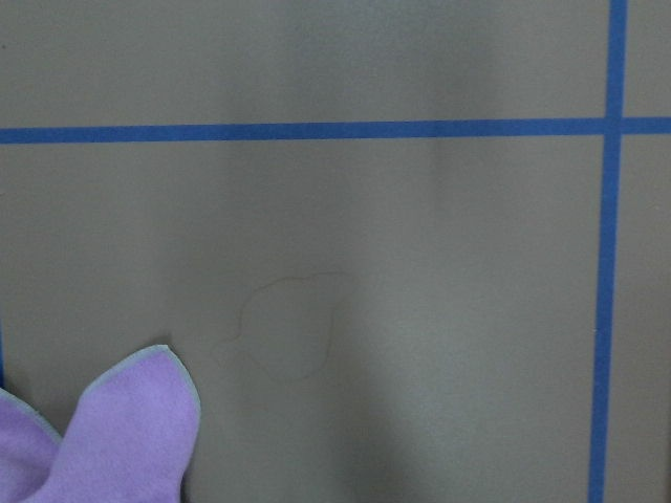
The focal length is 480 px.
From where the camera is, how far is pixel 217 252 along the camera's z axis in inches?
12.46

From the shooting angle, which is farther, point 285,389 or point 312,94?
point 285,389

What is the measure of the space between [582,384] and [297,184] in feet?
0.72

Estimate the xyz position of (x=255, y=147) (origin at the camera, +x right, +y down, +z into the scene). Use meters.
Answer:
(-0.052, -0.065, 0.307)

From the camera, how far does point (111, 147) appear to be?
0.32 m

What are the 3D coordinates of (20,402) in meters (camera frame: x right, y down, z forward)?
(-0.219, 0.106, 0.334)

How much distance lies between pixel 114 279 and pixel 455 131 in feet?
0.79

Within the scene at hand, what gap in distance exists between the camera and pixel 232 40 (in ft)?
0.99

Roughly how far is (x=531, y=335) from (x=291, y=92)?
0.699ft

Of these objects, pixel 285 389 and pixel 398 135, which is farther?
pixel 285 389

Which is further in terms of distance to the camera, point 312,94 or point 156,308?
point 156,308

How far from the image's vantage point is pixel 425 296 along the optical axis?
0.31m

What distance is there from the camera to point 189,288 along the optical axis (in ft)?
1.05

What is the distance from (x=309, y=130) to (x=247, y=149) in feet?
0.14

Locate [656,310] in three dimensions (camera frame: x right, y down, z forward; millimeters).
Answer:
(196, 37, 296)

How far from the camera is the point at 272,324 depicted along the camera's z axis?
1.044 ft

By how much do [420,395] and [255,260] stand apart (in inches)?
5.46

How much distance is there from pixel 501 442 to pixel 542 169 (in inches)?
6.91

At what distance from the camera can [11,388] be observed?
1.117 feet

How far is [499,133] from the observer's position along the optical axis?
29.3 centimetres

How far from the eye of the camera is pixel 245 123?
306 millimetres
